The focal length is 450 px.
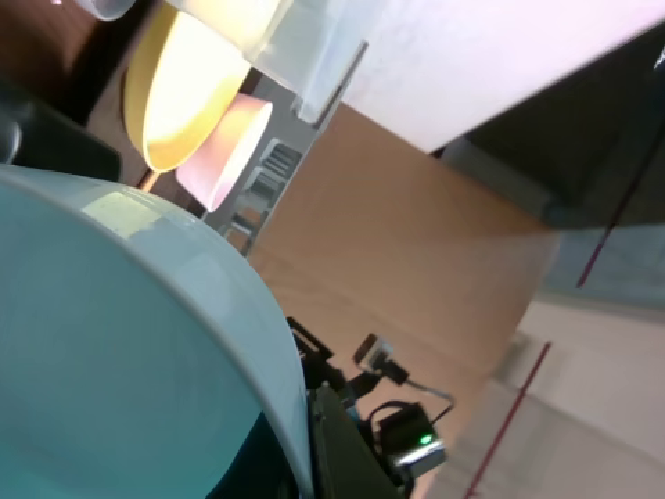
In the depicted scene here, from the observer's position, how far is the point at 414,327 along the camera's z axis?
113.5 cm

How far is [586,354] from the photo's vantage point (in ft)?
5.824

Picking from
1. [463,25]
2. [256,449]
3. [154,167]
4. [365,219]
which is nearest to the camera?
[256,449]

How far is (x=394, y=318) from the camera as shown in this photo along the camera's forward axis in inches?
44.40

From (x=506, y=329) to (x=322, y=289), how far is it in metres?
0.479

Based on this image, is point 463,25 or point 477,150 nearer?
point 463,25

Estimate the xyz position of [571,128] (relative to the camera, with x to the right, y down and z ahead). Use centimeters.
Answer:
(60.7, -31.0, 119.4)

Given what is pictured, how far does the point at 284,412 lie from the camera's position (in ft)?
0.224

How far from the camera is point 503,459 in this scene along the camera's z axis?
177.2 cm

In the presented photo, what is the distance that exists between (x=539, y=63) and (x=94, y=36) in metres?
0.614

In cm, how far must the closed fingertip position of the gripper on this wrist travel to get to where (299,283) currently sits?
100.4

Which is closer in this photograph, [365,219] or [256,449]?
[256,449]

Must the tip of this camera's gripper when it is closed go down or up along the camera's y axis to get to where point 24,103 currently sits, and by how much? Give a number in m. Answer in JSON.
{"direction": "up", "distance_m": 0.083}

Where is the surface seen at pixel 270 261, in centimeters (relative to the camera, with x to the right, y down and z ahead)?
(-15.1, 2.9, 108.4)

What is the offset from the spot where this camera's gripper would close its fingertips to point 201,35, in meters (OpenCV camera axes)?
(-0.081, -0.180, 0.205)

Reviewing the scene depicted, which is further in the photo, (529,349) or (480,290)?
(529,349)

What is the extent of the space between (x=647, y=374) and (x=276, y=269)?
135.2 centimetres

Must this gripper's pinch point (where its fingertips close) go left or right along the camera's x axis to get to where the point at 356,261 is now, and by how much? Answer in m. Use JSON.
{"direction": "right", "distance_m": 0.066}

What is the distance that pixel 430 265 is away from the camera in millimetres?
1139

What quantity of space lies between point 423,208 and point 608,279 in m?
1.165

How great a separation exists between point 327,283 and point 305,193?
226mm

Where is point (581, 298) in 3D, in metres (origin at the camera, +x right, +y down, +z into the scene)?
(1.013, 0.202, 1.915)

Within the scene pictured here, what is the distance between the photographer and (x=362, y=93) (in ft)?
3.323

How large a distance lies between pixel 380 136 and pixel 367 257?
0.298m

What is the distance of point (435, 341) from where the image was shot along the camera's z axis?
114.3 centimetres

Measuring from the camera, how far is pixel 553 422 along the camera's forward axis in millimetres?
1720

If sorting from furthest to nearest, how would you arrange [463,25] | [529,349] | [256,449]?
[529,349] → [463,25] → [256,449]
